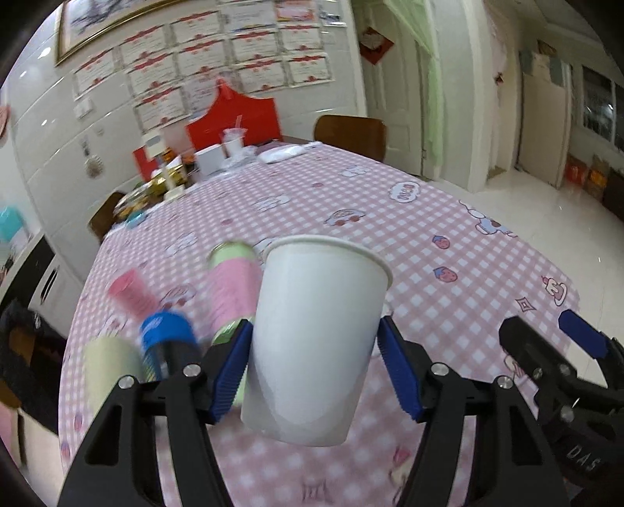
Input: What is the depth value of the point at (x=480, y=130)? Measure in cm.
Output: About 142 cm.
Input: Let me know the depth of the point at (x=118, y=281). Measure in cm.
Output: About 26 cm from the camera.
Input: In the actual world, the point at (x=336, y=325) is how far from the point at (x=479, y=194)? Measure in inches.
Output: Around 94 in, point to point.
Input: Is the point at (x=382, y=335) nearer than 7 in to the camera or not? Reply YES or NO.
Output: YES.
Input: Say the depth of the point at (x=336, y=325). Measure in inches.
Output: 4 in from the camera.
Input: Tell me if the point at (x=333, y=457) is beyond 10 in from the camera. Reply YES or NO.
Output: NO.
